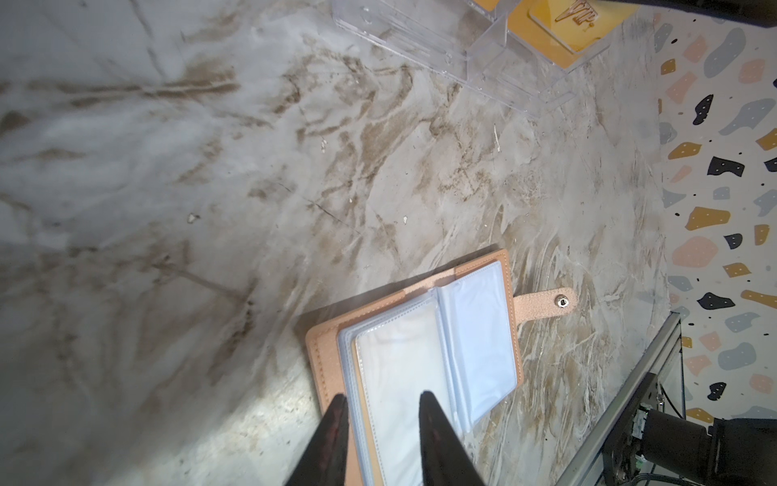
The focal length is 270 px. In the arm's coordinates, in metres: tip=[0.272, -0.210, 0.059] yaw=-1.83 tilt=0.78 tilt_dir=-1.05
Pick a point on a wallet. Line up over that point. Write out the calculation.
Wallet: at (433, 338)
Where the gripper would land: (335, 371)
Offset right in the image: about 0.058 m
Offset up in the image: about 0.006 m
Image right, in the arm's axes = (cos(yaw), sin(yaw)) = (cos(-1.83), sin(-1.83)) = (-0.256, -0.967)
Image up, in the arm's axes = (-sin(yaw), cos(yaw)) = (0.967, -0.256)
Move = offset right * image right + offset up * image up = 0.058 * (-0.256, -0.967) + 0.006 * (0.967, -0.256) = (-0.009, -0.058) m
New position = tip + move = (0.272, -0.210) + (-0.009, -0.058) = (0.263, -0.268) m
Distance to move = sqrt((-0.009)^2 + (-0.058)^2) = 0.059 m
Lined up to begin with (within 0.02 m)? 0.059 >= 0.02, so no
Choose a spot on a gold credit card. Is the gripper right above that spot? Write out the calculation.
Gold credit card: at (578, 21)
Where the gripper would land: (335, 371)
Offset right in the image: about 0.157 m
Offset up in the image: about 0.202 m
Image right, in the arm's axes = (cos(yaw), sin(yaw)) = (cos(-1.83), sin(-1.83)) = (-0.256, -0.967)
Image up, in the arm's axes = (-sin(yaw), cos(yaw)) = (0.967, -0.256)
Move = offset right * image right + offset up * image up = 0.157 * (-0.256, -0.967) + 0.202 * (0.967, -0.256) = (0.155, -0.204) m
New position = tip + move = (0.272, -0.210) + (0.155, -0.204) = (0.427, -0.414) m
Distance to move = sqrt(0.155^2 + (-0.204)^2) = 0.256 m
Lined up (within 0.02 m)? 0.256 >= 0.02, so no
